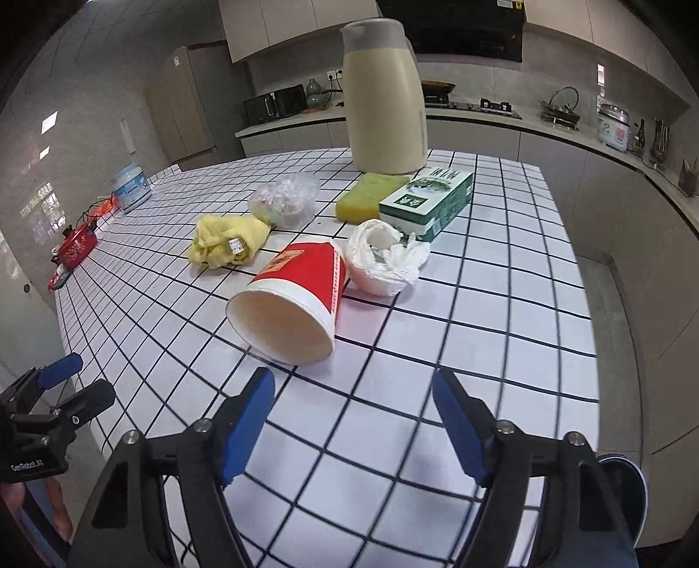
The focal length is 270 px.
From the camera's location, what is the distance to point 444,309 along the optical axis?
0.639 feet

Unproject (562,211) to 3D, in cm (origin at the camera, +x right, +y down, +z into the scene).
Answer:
(131.0, -55.9, 121.4)

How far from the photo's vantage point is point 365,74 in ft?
0.899

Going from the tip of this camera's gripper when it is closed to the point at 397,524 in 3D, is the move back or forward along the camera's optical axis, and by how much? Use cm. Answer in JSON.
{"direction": "back", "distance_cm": 2.7}

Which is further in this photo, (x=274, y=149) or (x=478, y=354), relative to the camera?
(x=274, y=149)

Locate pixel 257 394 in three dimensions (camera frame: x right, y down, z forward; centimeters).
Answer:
(-3.6, 3.6, 9.4)

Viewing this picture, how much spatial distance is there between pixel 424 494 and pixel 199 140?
8.307 feet

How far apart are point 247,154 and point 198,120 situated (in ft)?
1.822

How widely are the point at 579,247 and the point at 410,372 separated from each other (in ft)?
6.320

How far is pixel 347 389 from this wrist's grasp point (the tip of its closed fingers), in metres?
0.041

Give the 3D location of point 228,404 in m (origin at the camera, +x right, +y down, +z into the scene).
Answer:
(-0.044, 0.037, 0.084)

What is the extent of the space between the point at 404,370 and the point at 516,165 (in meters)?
0.453

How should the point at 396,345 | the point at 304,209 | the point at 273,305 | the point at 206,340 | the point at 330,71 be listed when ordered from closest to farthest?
the point at 273,305 < the point at 396,345 < the point at 206,340 < the point at 304,209 < the point at 330,71

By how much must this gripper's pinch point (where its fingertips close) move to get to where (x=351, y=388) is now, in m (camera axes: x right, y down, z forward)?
(-0.002, 0.019, 0.036)

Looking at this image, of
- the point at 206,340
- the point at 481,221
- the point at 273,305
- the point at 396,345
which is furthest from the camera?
the point at 481,221

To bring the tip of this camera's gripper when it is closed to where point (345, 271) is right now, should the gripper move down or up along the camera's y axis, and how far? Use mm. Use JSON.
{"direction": "up", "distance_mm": 59}

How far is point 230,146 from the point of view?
1.880 meters

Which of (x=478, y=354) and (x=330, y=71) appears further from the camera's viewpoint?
(x=330, y=71)

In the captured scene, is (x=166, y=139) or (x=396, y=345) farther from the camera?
(x=166, y=139)

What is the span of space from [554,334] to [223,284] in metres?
0.311

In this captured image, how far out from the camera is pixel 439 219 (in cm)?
25.0

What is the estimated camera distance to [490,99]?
1317mm

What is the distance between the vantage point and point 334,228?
296 millimetres

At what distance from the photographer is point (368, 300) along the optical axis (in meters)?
0.213

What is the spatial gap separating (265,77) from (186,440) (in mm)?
2844

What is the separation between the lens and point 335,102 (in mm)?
1793

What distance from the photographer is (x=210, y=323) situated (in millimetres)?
224
